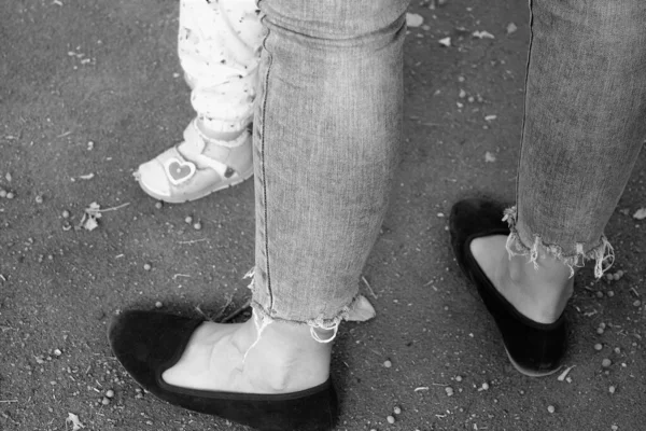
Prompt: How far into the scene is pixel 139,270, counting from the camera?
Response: 1.22 m

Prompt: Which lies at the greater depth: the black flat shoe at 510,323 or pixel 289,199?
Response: the black flat shoe at 510,323

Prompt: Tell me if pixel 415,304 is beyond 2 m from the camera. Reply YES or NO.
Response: NO

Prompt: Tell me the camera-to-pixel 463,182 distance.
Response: 1.33 m

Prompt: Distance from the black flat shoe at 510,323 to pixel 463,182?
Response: 0.26 m

